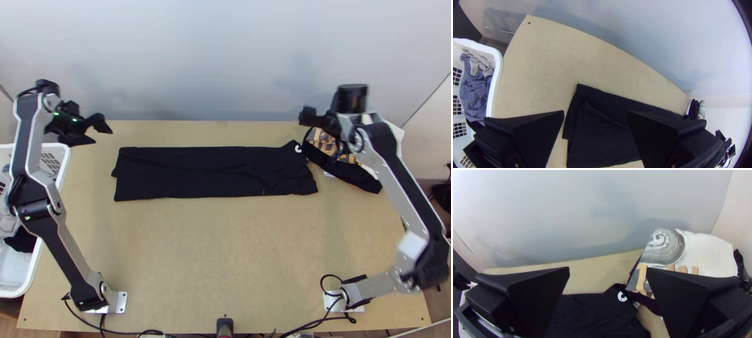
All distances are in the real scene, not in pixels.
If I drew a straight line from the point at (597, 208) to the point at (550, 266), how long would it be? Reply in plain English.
Around 11.7 inches.

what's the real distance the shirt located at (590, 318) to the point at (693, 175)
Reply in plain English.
Just about 23.9 inches.

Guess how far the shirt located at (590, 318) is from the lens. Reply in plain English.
12.5 inches from the camera.

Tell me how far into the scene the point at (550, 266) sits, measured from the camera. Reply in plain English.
Roughly 18.8 inches from the viewpoint.

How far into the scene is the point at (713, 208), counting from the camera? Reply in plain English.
Estimated at 16.7 inches.

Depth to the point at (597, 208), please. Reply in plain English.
Estimated at 17.3 inches.

